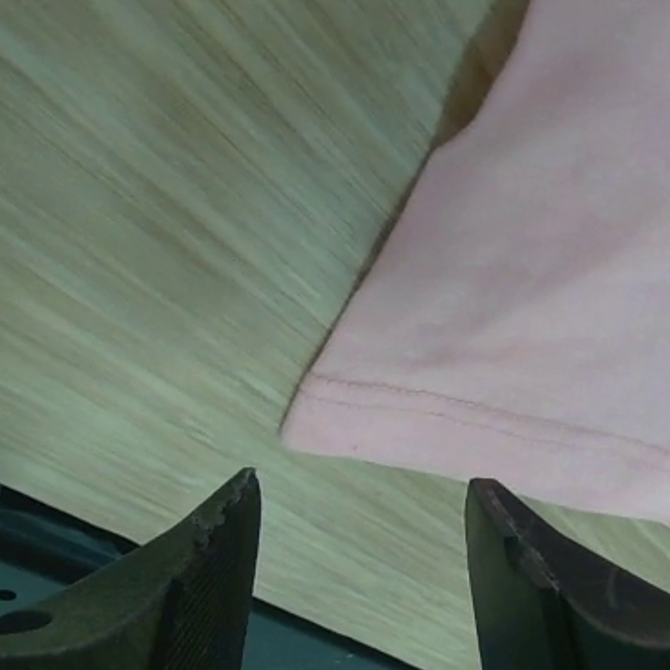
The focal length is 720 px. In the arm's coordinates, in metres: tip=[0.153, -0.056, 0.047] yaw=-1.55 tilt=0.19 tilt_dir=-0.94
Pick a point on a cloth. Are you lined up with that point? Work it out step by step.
Cloth: pixel (663, 296)
Spot straight below the gripper: (344, 371)
Error right in the image ≈ 0.079 m
Error up in the image ≈ 0.015 m
Image right, in the arm's axes = (cos(yaw), sin(yaw)) = (cos(-1.55), sin(-1.55)) = (0.021, -1.000)
Image up, in the arm's axes = (-sin(yaw), cos(yaw)) = (1.000, 0.021)
Move = error right × image right + error up × image up = 0.079 × (0.021, -1.000) + 0.015 × (1.000, 0.021) = (0.017, -0.079) m
Target = tip + move = (0.153, -0.056) + (0.017, -0.079) = (0.170, -0.135) m
Distance to move = √(0.017² + (-0.079)²) = 0.081 m
Lined up (within 0.02 m)? 0.081 ≥ 0.02, so no
